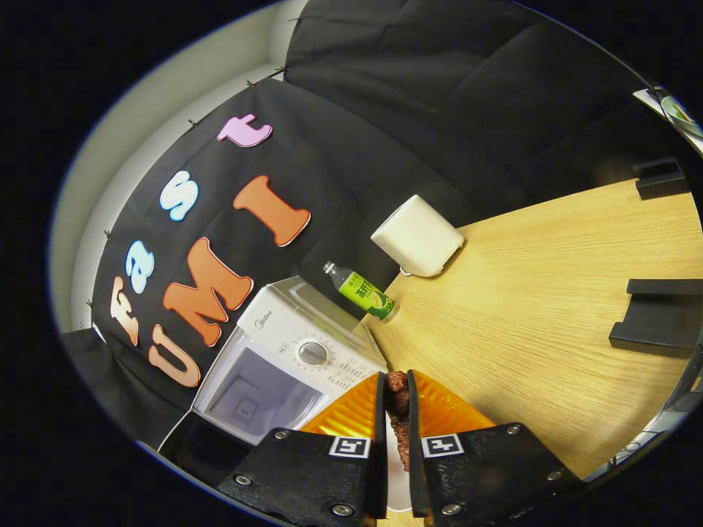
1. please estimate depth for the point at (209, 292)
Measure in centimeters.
74.7 cm
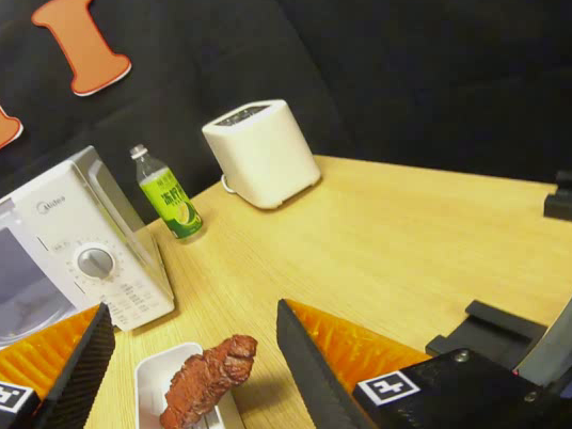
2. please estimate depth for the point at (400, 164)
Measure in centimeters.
94.4 cm
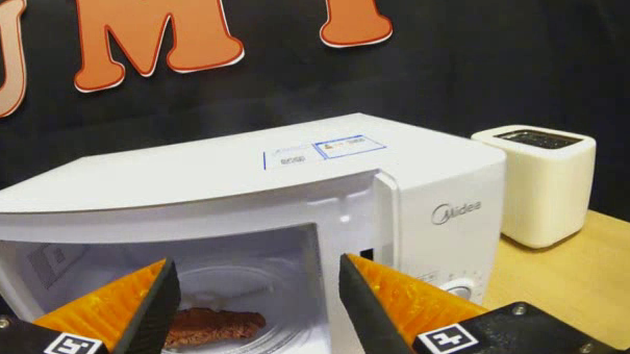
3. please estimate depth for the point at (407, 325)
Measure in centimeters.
10.1 cm
